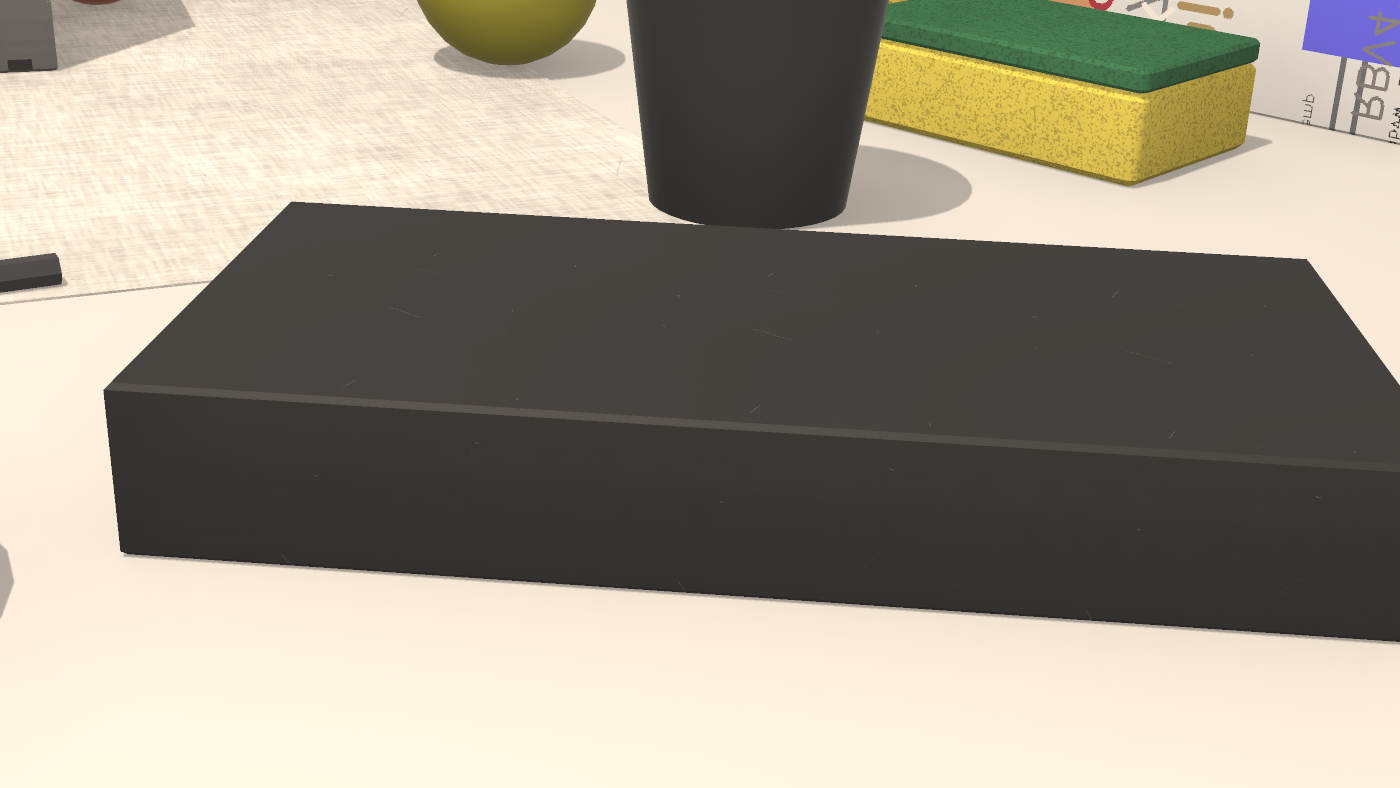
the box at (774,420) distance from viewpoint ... 9 in.
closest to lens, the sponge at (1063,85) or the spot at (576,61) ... The sponge at (1063,85).
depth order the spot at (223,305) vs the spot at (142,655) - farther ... The spot at (223,305).
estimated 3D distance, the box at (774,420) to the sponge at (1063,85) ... 9 in.
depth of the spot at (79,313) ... 13 in.
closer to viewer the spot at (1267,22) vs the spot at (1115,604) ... The spot at (1115,604).
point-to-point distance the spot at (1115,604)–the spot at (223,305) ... 5 in.
